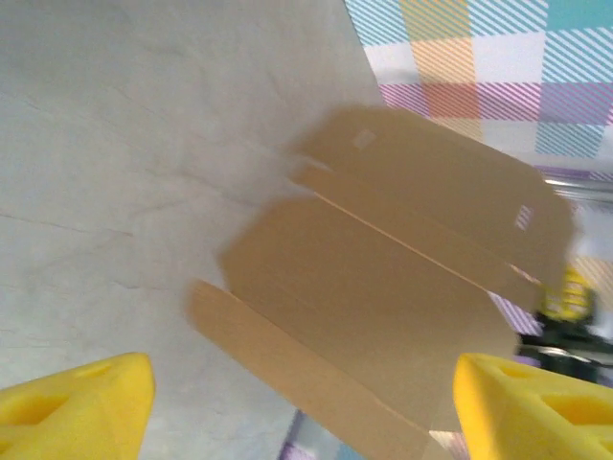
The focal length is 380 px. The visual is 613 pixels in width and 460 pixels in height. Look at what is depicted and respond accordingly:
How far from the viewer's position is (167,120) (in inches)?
13.89

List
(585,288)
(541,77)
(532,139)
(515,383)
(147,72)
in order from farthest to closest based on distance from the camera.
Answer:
(532,139) > (541,77) > (585,288) > (147,72) > (515,383)

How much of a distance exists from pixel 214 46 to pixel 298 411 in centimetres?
68.8

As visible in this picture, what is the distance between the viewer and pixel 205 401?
1.589 feet

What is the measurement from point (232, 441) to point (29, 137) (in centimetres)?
48.4

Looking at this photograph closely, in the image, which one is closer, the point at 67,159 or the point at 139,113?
the point at 67,159

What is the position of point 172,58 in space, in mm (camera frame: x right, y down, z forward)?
(-118, -158, 343)

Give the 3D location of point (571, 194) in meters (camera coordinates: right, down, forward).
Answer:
(0.499, -0.069, 0.687)

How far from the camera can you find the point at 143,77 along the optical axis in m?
0.325

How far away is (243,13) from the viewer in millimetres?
396

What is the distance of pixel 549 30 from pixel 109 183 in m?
0.531

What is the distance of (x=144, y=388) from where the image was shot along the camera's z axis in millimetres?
89

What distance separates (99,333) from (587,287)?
473 mm

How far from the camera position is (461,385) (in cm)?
9.0

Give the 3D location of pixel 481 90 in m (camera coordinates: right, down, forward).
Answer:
(0.285, -0.223, 0.591)

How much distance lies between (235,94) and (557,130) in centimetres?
52.4

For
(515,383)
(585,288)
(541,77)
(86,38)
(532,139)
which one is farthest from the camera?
(532,139)

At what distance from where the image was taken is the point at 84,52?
0.930 feet

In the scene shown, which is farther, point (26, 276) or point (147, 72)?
point (147, 72)

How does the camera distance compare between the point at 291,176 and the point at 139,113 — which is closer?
the point at 139,113

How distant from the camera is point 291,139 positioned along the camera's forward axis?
50.9 cm

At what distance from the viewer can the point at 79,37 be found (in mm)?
279

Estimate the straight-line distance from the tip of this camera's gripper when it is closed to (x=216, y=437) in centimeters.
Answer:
51.0

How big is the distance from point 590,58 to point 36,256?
64.3cm

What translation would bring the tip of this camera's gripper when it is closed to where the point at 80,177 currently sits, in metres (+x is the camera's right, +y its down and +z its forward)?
(-0.179, -0.078, 0.209)

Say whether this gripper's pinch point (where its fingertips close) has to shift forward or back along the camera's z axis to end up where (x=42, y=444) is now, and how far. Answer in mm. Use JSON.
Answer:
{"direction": "back", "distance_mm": 36}

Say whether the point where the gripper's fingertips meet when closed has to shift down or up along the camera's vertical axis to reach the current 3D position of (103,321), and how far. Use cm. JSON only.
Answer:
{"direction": "down", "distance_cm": 4.8}
